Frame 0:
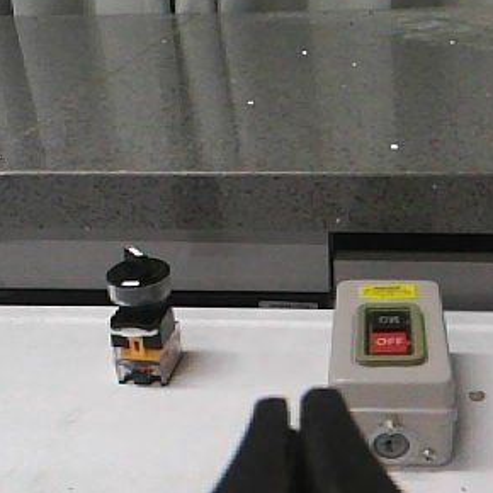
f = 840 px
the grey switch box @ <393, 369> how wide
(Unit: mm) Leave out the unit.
56
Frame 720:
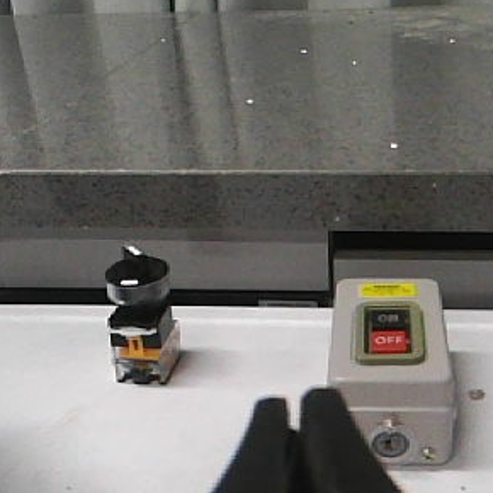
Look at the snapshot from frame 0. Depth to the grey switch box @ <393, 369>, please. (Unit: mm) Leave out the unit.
386
